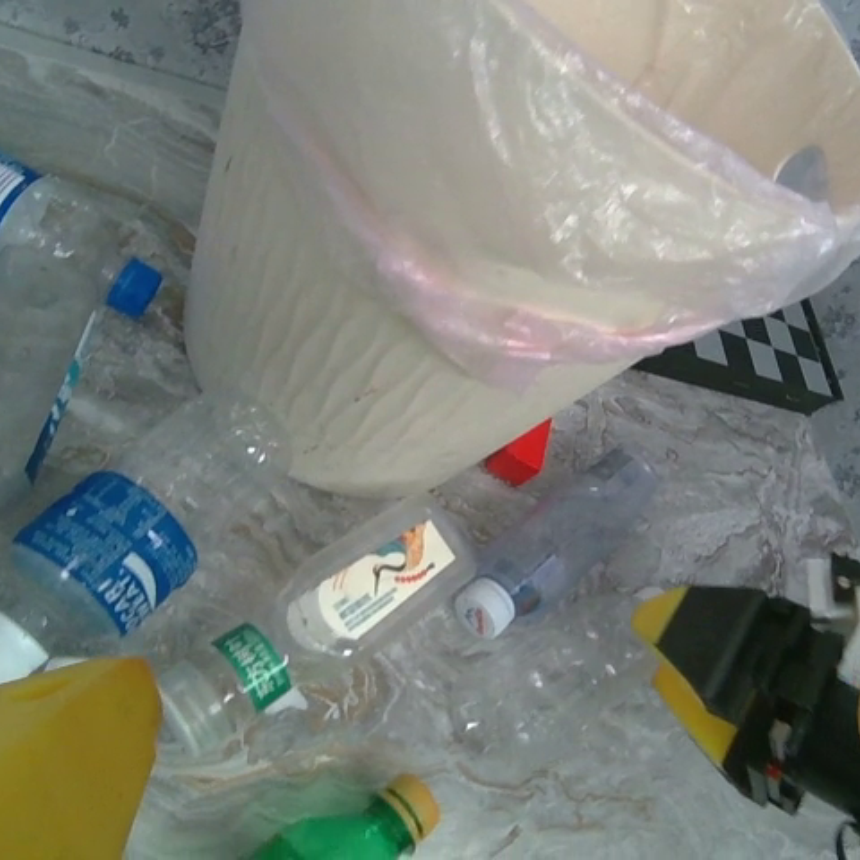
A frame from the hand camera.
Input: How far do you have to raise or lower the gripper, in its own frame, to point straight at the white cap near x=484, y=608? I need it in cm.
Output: Down by 18.9 cm.
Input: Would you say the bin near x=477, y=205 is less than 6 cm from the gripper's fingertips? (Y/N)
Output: N.
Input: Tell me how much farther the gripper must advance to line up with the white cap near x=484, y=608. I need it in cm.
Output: Approximately 24.5 cm.
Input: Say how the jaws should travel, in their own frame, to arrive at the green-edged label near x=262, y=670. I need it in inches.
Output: Left by 4.3 in, down by 6.3 in and forward by 6.6 in.
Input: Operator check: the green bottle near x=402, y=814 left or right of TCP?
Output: Left.
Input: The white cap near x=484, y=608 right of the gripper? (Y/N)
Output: N.
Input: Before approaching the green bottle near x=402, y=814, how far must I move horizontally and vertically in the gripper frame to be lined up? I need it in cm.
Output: Left by 4.6 cm and down by 22.6 cm.
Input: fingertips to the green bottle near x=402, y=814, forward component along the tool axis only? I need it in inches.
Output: Approximately 5.7 in.
